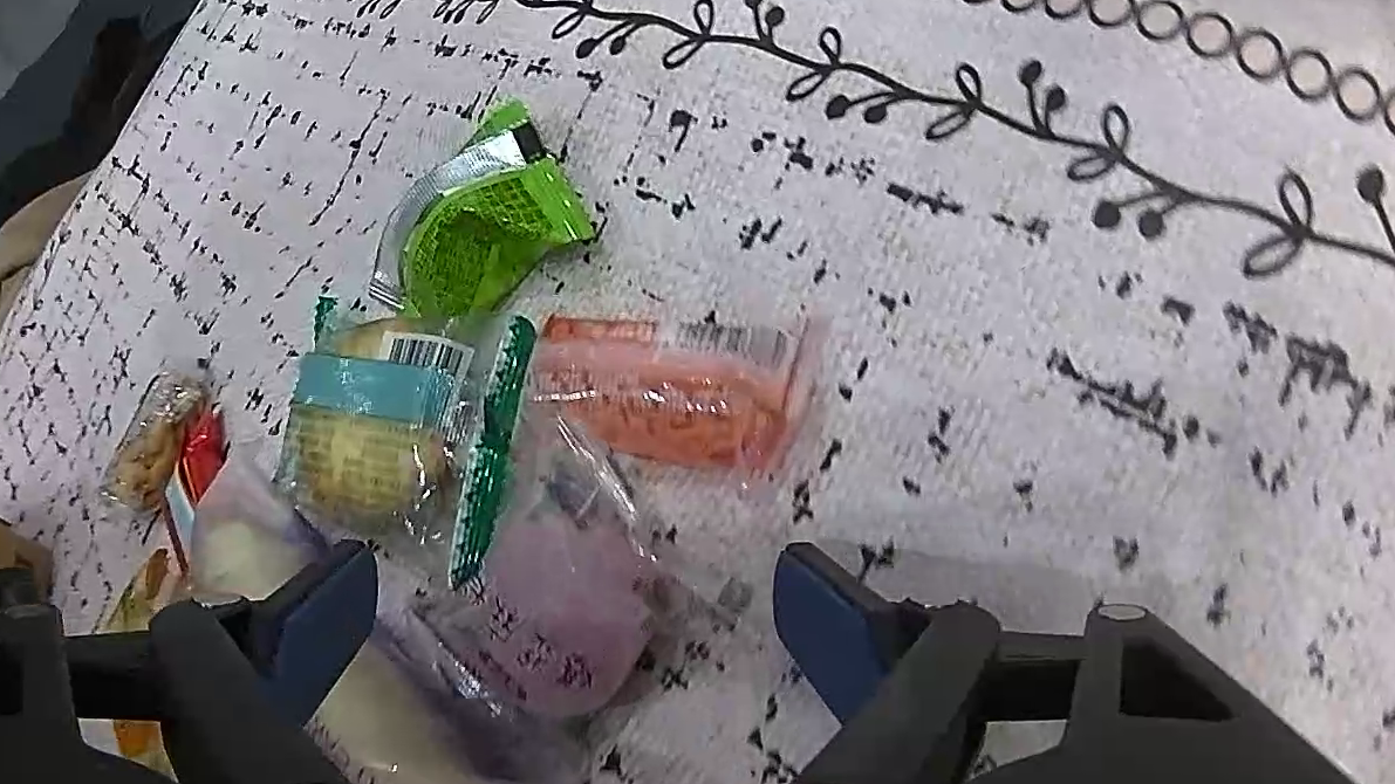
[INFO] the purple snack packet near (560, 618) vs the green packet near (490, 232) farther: the green packet
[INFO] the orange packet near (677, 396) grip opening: 2.7 centimetres
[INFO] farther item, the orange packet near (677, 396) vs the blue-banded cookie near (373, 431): the blue-banded cookie
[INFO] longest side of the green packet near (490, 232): 4.8 centimetres
